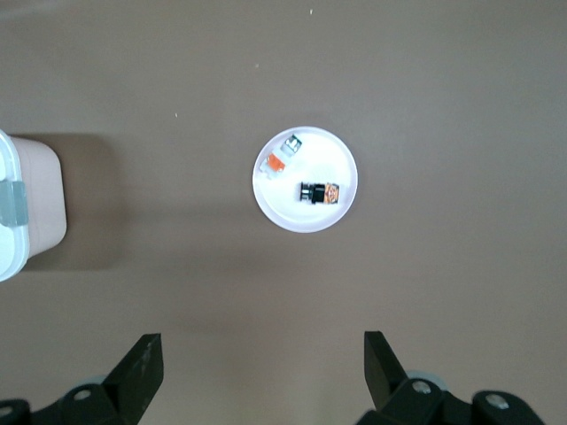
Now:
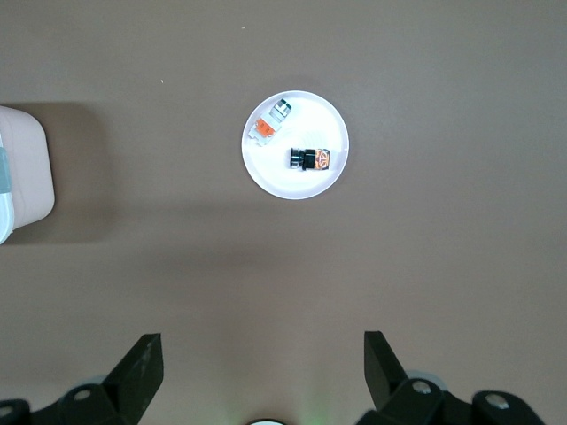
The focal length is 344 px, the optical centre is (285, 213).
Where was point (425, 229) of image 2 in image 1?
[431, 263]
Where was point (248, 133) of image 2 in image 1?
[259, 167]
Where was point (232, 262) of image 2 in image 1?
[240, 292]
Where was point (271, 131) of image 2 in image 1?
[282, 165]
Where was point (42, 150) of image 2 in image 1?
[58, 179]
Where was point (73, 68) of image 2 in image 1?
[90, 101]
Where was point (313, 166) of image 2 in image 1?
[322, 200]
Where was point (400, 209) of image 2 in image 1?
[407, 242]
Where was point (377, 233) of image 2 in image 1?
[384, 265]
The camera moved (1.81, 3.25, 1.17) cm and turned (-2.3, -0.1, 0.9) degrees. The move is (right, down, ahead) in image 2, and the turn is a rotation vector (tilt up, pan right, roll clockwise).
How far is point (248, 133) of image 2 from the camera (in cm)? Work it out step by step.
Match in image 1: (259, 167)
Lens distortion: small
Without the rotation = (259, 167) rotated by (2.3, 0.1, -0.9) degrees = (259, 153)
Parallax in y = 153 - 133 = 20 px
Pixels from centre = 153 - 213 = -60 px
Depth = (focal length * move down - pixels from centre * move ahead) / parallax = (344 * 3.25 - (-60) * 1.17) / 20 = (1118 - (-70.2)) / 20 = 1188.2 / 20 = 59.4 cm
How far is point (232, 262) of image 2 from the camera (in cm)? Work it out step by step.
Match in image 1: (240, 292)
Lens distortion: small
Without the rotation = (240, 292) rotated by (2.3, 0.1, -0.9) degrees = (242, 278)
Parallax in y = 278 - 262 = 16 px
Pixels from centre = 278 - 213 = 65 px
Depth = (focal length * move down - pixels from centre * move ahead) / parallax = (344 * 3.25 - 65 * 1.17) / 16 = (1118 - 76.05) / 16 = 1041.95 / 16 = 65.1 cm
